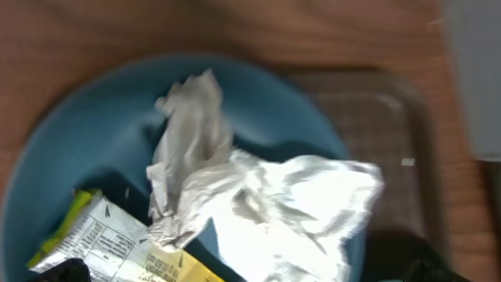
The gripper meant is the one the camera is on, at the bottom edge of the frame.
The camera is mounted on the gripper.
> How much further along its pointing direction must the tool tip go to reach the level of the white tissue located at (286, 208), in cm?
10.2 cm
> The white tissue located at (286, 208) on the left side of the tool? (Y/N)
N
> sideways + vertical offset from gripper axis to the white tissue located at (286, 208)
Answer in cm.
2.5 cm to the right and 4.6 cm down
